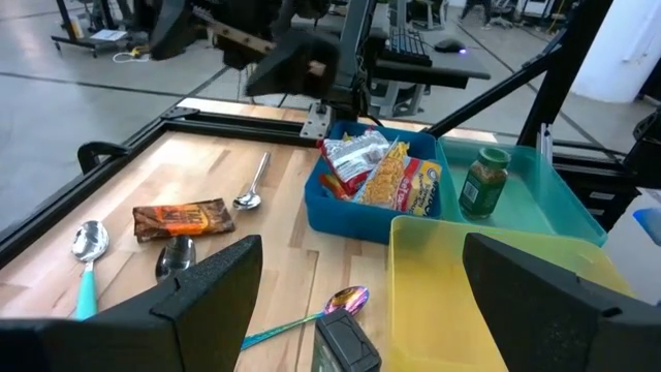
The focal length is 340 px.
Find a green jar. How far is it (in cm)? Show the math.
Location: (483, 183)
Edge pixels: (466, 176), (502, 190)
Size in pixels = sqrt((502 - 466)**2 + (190 - 176)**2) = 39 px
Physical size ~ 5.6 cm
Distance from the camera = focal length * physical size / size in pixels = 340 * 5.6 / 39 = 48.8 cm
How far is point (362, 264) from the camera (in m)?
0.44
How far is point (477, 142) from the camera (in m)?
0.64
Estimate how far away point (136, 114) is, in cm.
277.6
